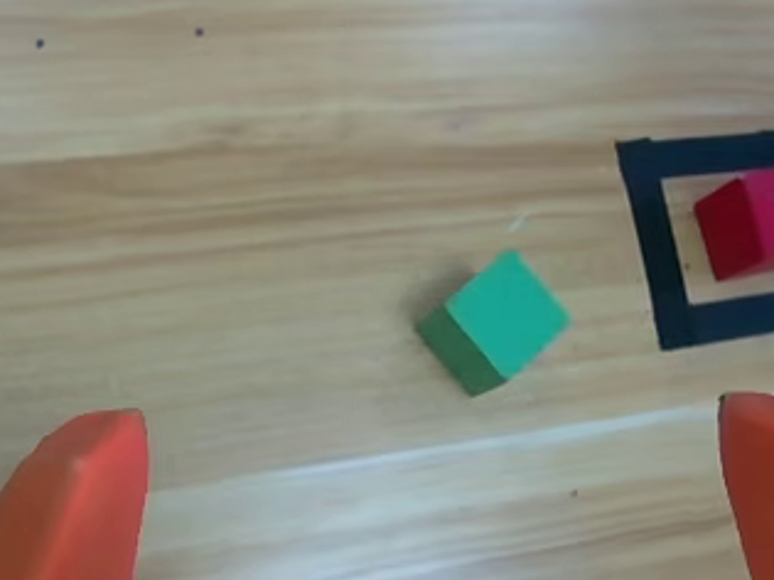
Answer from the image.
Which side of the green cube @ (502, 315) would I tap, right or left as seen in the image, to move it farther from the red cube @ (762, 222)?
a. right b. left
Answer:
a
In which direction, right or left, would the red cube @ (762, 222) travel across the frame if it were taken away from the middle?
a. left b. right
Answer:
b
